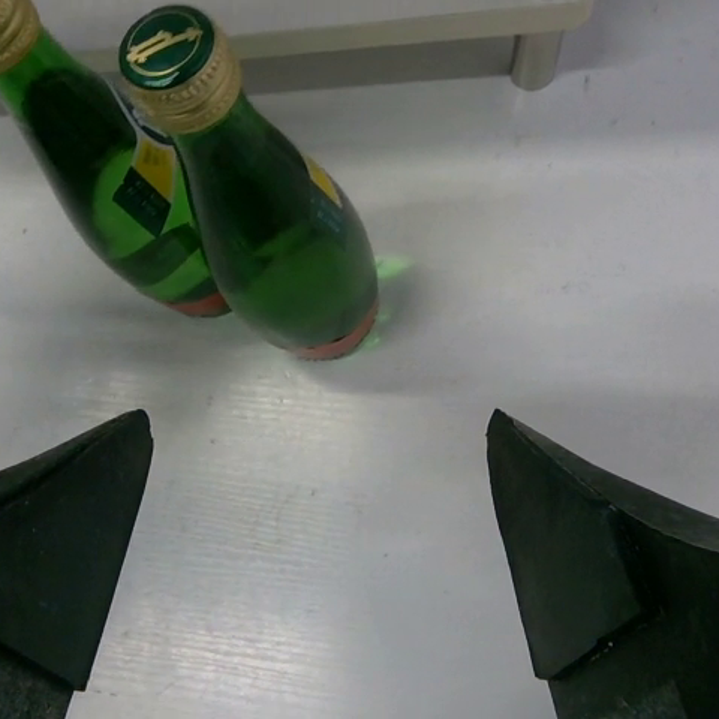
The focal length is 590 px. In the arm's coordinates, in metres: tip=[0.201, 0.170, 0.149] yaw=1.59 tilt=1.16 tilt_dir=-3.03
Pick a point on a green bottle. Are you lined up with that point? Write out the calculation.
Green bottle: at (113, 171)
Where the gripper would land if lowered straight down: (389, 474)
Gap right in the image ≈ -0.082 m
Gap up in the image ≈ 0.098 m
Image right, in the arm's axes = (cos(yaw), sin(yaw)) = (cos(1.59), sin(1.59)) = (-0.019, 1.000)
Image up, in the arm's axes = (-sin(yaw), cos(yaw)) = (-1.000, -0.019)
Move = gap right × image right + gap up × image up = -0.082 × (-0.019, 1.000) + 0.098 × (-1.000, -0.019) = (-0.096, -0.084) m
Target = tip + move = (0.201, 0.170) + (-0.096, -0.084) = (0.105, 0.086) m
Distance to move = √((-0.096)² + (-0.084)²) = 0.128 m
Lined up (within 0.02 m)? 0.128 ≥ 0.02, so no
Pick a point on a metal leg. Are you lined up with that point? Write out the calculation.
Metal leg: at (537, 51)
Where the gripper would land if lowered straight down: (389, 474)
Gap right in the image ≈ 0.084 m
Gap up in the image ≈ 0.214 m
Image right, in the arm's axes = (cos(yaw), sin(yaw)) = (cos(1.59), sin(1.59)) = (-0.019, 1.000)
Image up, in the arm's axes = (-sin(yaw), cos(yaw)) = (-1.000, -0.019)
Move = gap right × image right + gap up × image up = 0.084 × (-0.019, 1.000) + 0.214 × (-1.000, -0.019) = (-0.216, 0.080) m
Target = tip + move = (0.201, 0.170) + (-0.216, 0.080) = (-0.015, 0.250) m
Distance to move = √((-0.216)² + 0.080²) = 0.230 m
Lined up (within 0.02 m)? 0.230 ≥ 0.02, so no
